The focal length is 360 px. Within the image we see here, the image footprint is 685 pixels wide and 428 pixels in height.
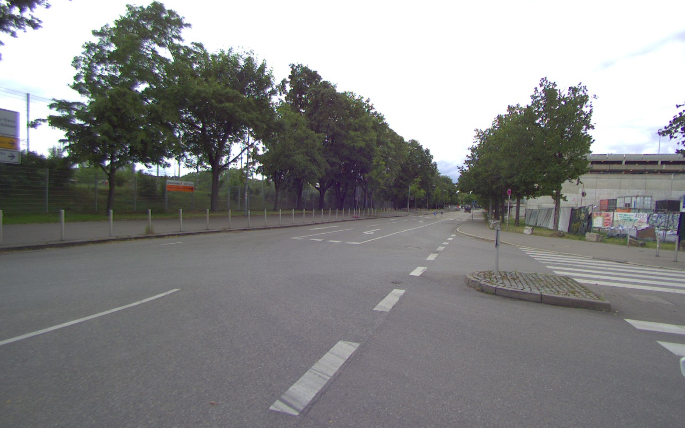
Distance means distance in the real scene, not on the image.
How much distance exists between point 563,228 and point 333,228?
55.3 feet

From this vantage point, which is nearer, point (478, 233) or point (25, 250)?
point (25, 250)

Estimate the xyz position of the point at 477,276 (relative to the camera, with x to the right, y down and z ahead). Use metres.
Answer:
(2.80, 1.24, 7.46)

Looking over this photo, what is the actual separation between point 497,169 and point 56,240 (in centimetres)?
3239

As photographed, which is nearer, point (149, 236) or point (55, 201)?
point (149, 236)

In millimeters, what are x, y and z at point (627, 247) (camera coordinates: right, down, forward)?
(12542, 1415, 15775)

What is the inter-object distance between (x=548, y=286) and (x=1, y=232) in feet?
52.2

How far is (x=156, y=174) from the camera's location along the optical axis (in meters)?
27.6

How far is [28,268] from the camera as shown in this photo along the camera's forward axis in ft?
25.0

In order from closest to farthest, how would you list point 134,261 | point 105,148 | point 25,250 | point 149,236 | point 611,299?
point 611,299 → point 134,261 → point 25,250 → point 149,236 → point 105,148

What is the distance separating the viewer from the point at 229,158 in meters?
28.1

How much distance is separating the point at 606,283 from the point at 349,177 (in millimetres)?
44698

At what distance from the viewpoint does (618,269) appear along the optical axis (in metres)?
10.2

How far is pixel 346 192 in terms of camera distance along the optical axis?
68.6 meters

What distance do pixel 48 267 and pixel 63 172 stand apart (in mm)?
16630

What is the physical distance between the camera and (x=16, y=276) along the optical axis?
6.92 metres

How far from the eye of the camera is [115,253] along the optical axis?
9.76m

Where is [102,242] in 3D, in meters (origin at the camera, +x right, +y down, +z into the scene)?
(-7.67, 0.88, 11.69)

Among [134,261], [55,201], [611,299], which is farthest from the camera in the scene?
[55,201]

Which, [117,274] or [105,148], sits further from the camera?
[105,148]

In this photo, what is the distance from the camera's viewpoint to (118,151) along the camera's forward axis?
1937 centimetres

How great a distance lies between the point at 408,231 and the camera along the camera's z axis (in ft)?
70.6

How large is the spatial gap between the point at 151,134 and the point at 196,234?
8468 mm
